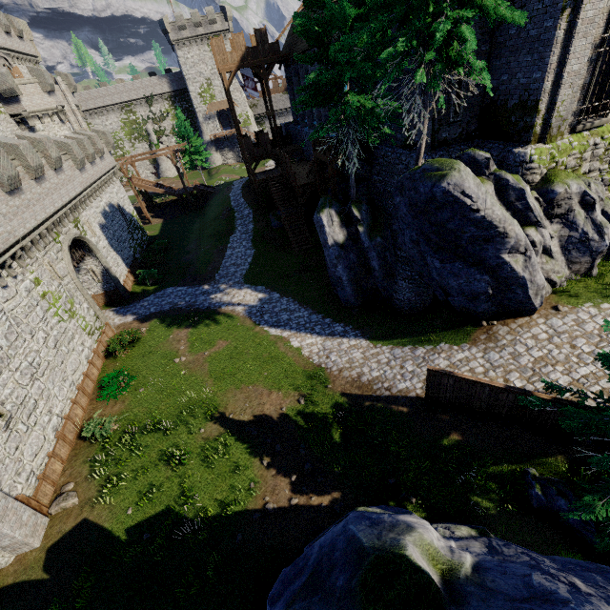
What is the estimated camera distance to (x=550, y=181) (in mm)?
12430

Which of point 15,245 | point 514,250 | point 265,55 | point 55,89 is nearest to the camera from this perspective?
point 514,250

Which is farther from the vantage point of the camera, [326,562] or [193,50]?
[193,50]

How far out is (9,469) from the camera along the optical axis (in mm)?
11711

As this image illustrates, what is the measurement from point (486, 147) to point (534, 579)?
53.3 feet

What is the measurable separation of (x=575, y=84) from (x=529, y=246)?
6.69 metres

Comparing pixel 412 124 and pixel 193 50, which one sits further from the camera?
pixel 193 50

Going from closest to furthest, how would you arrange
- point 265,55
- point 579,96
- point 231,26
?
point 579,96 → point 265,55 → point 231,26

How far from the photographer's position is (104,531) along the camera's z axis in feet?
37.5

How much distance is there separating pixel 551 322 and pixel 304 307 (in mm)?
12988

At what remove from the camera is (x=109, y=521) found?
11.7 metres

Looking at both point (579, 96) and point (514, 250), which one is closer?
point (514, 250)

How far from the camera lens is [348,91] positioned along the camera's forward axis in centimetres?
1380

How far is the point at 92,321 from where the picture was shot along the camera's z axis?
20172 mm

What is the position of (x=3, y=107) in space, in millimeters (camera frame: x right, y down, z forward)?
(-29656, -19443, 29984)

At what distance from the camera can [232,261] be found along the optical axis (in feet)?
89.2

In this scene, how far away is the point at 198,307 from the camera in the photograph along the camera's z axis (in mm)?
22969

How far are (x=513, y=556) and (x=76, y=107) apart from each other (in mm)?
53987

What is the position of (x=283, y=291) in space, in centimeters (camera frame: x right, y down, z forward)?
(-159, -103, 2266)

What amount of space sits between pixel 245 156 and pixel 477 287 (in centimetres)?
2694

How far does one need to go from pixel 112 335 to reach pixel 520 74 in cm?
2695

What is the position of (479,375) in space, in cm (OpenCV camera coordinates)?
(698, 280, 1217)

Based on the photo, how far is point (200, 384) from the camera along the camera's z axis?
1672cm
